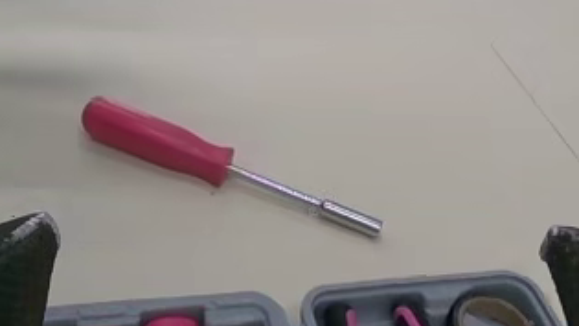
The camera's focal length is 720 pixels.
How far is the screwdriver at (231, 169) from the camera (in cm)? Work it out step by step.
True size ≈ 17.2 cm
Edges: (83, 114), (381, 225)
Size in pixels = √((381 − 83)² + (225 − 114)²) = 318 px
Depth = focal length × true size ÷ size in pixels = 720 × 17.2 ÷ 318 = 38.9 cm
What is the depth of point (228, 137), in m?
0.42
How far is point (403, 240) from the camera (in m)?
0.38
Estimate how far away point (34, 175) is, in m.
0.38
